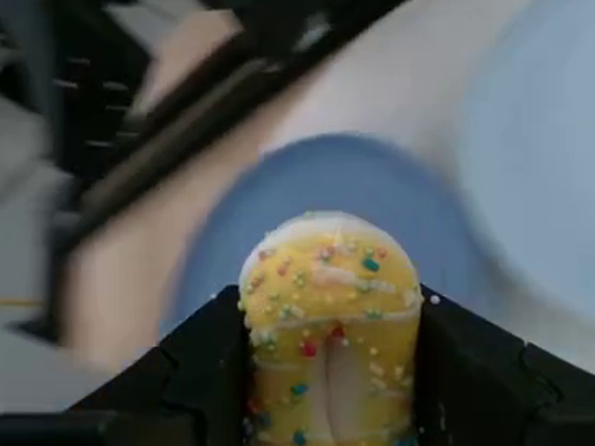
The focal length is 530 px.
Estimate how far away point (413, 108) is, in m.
0.294
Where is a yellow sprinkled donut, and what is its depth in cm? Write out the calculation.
Location: (331, 342)
Edges: (251, 350), (414, 350)
Size in the image = 414 − 251 = 163 px
Physical size ≈ 2.6 cm
Depth = focal length × physical size / size in the image = 530 × 2.6 / 163 = 8.5 cm
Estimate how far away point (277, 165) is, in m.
0.313
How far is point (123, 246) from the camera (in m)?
0.448
